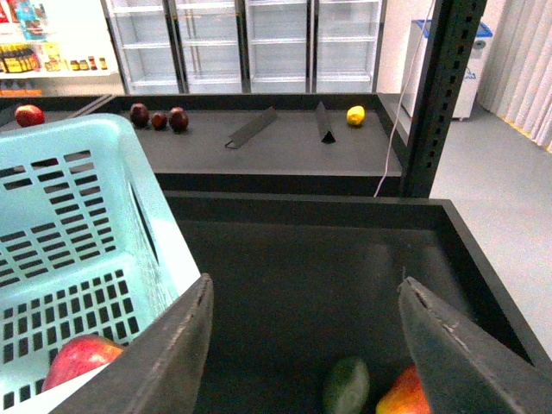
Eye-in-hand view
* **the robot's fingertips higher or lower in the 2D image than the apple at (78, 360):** higher
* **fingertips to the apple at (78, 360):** 275mm
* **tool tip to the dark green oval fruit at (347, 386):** 400mm
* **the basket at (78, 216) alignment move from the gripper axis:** left by 239mm / down by 136mm
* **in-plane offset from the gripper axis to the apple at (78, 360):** left by 174mm / down by 183mm
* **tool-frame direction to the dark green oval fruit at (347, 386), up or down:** down
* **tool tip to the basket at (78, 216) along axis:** 265mm
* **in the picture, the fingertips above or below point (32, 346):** above
